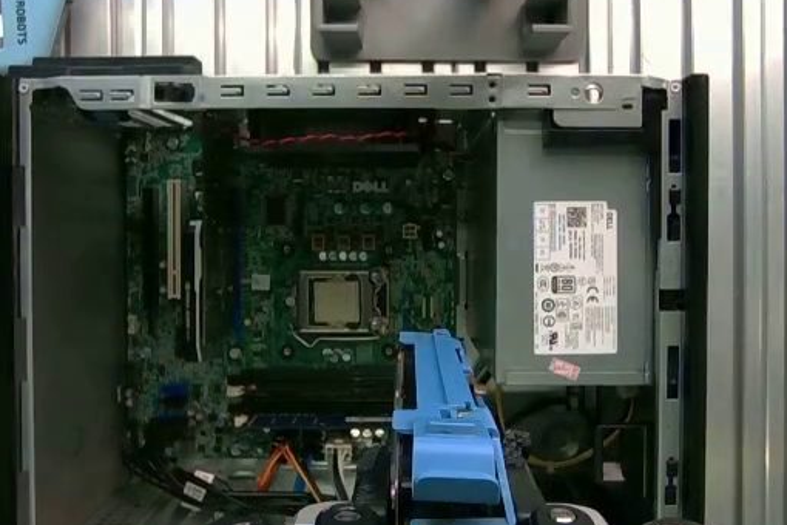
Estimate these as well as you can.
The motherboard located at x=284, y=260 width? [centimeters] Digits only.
24.1
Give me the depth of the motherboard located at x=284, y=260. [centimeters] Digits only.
44.9
